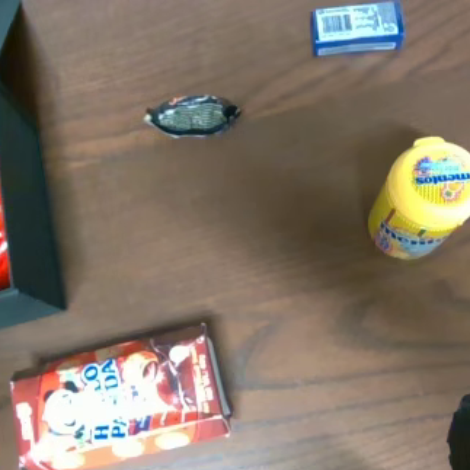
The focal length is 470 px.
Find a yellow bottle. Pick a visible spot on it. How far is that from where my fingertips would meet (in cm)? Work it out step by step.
Where the fingertips would meet: at (217, 432), depth: about 9.5 cm
Yellow bottle: at (431, 195), depth: about 28.5 cm
Ahead = object depth - fingertip depth = 28.5 - 9.5 = 19.0 cm
Right of the fingertips: about 12.9 cm
Down from the fingertips: about -7.4 cm
Distance = sqrt(ahead^2 + right^2 + down^2) = sqrt(19.0^2 + 12.9^2 + (-7.4)^2) = 24.1 cm
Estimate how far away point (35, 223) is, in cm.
37.3
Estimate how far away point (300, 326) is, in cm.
36.1
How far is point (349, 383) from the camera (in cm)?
34.5
